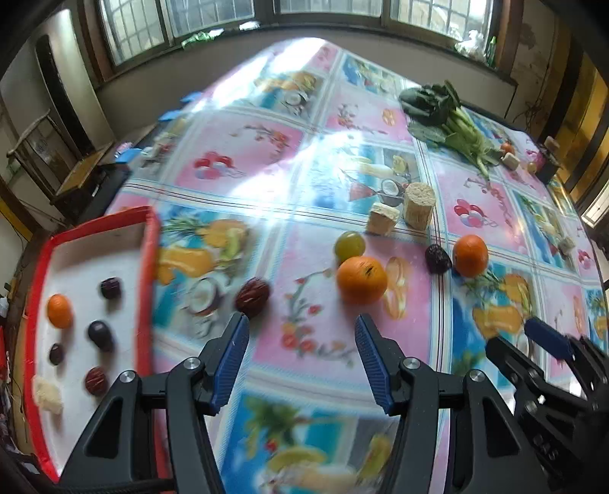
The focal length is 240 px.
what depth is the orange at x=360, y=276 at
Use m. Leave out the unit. 0.15
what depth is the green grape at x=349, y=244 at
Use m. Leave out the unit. 0.17
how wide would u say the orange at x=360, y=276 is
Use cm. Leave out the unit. 3
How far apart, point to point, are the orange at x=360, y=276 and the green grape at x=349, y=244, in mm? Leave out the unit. 34
